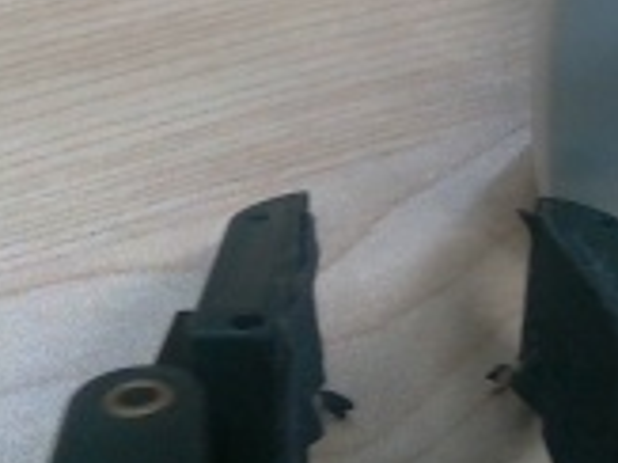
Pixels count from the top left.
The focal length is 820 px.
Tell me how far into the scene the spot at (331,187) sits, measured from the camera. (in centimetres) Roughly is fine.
12

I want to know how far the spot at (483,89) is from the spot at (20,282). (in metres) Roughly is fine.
0.08

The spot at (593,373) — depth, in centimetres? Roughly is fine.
7

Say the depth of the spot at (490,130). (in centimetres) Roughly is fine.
13

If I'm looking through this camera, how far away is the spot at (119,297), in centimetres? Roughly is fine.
11

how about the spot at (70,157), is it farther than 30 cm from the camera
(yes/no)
no

